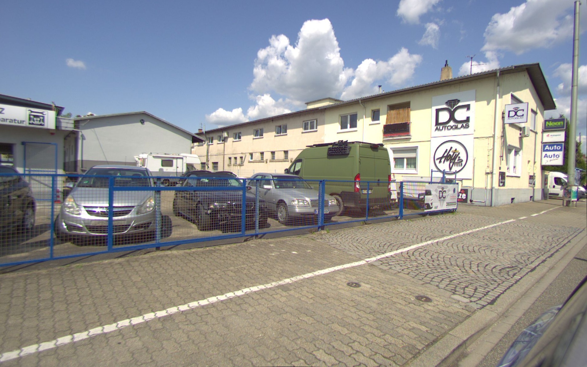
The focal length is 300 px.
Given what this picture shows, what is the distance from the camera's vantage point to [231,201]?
646cm

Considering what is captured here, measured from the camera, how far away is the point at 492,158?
1699cm

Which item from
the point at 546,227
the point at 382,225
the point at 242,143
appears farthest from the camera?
the point at 242,143

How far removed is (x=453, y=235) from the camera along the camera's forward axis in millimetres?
7712

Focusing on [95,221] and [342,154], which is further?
[342,154]

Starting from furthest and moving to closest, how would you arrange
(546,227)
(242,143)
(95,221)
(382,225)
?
(242,143) → (546,227) → (382,225) → (95,221)

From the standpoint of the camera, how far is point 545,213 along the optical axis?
14116 millimetres

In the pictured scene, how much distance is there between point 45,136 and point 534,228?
55.6 feet

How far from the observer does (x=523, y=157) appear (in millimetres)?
19511

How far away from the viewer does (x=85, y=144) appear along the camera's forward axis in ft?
93.2

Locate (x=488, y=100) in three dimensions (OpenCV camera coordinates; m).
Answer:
(11.24, -4.31, 17.13)

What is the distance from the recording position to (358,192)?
8.56m

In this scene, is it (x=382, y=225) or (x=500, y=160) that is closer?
(x=382, y=225)

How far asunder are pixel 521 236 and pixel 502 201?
10.5 meters

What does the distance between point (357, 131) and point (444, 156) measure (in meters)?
7.04

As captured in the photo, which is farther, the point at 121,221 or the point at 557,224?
the point at 557,224

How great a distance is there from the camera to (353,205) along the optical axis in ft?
33.8

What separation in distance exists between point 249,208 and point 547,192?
27808mm

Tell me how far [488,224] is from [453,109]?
10.8m

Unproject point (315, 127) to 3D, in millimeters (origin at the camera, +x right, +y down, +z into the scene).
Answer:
(2379, -4587, 27702)

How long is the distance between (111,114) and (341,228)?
29174mm

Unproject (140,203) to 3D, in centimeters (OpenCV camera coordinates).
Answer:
(-272, 41, 556)

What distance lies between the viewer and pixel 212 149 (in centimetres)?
4298
